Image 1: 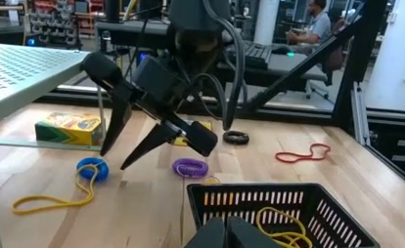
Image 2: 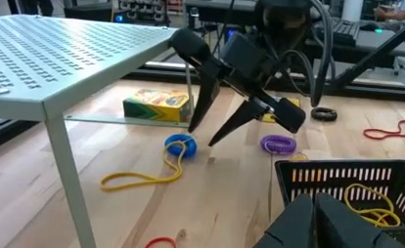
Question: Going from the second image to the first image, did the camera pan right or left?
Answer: Right

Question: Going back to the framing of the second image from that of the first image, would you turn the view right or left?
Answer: Left

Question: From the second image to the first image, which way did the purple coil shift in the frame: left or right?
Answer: Left

